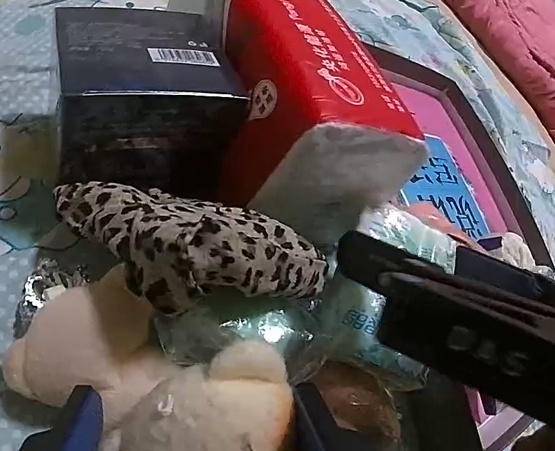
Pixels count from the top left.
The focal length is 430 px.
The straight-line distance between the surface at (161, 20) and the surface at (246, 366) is 0.160 m.
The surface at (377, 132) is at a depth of 0.162 m.
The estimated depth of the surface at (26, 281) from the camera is 0.143 m.
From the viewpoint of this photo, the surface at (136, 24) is 0.171 m away.
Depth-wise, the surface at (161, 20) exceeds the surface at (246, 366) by 0.081 m.
